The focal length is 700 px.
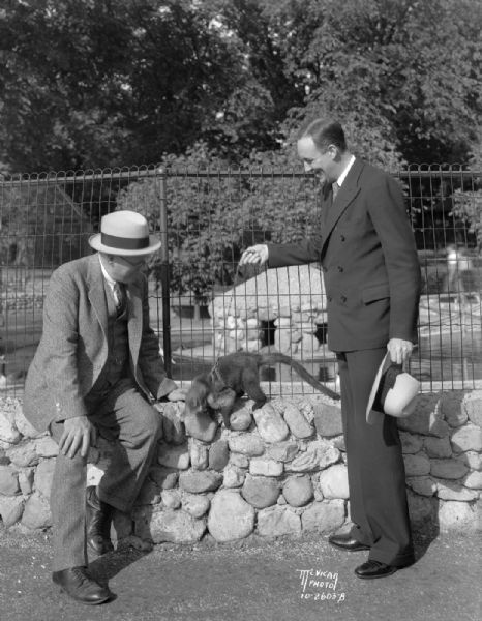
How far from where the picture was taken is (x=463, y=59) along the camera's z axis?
2078cm

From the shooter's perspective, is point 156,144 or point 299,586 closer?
point 299,586

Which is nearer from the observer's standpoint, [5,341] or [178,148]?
[5,341]

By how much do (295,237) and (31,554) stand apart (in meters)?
3.81

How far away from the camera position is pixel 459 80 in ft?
66.0

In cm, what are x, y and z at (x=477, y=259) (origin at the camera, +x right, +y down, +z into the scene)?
(192, -42, 567)

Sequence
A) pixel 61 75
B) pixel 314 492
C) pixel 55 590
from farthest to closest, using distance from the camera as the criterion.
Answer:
pixel 61 75 → pixel 314 492 → pixel 55 590

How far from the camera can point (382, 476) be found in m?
3.81

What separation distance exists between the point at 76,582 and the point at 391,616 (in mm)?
1580

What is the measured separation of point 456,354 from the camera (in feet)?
26.8

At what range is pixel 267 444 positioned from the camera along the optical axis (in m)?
4.45

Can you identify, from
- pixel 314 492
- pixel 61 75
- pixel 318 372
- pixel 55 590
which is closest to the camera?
pixel 55 590

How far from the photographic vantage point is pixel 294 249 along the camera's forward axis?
4.27 meters

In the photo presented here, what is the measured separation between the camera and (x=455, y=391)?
465 cm

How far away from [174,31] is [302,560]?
70.8 ft

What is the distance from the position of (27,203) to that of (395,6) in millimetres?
17420

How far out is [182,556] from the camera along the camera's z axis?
164 inches

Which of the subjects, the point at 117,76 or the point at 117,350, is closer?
the point at 117,350

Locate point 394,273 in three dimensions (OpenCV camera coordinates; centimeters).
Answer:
(80, -19, 361)

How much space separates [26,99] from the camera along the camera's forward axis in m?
20.1

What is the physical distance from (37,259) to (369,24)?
57.2ft

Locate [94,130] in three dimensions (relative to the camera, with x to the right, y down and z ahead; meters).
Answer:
(-4.67, -5.72, 22.22)

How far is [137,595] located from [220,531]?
2.74 ft
